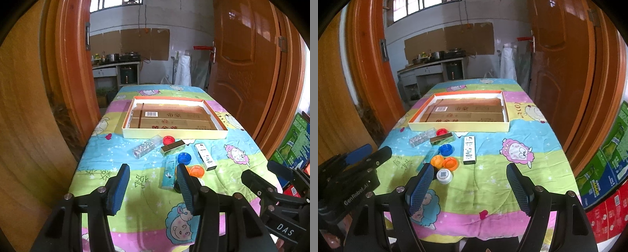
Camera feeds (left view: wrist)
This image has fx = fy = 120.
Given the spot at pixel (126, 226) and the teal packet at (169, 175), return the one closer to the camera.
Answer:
The spot at pixel (126, 226)
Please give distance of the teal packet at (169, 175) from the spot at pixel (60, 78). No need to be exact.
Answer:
32 cm
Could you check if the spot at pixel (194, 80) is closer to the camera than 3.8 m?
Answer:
Yes
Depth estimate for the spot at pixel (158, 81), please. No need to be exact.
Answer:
210 cm
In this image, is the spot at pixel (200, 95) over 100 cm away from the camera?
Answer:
No
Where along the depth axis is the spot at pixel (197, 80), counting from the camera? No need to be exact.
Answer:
155 cm
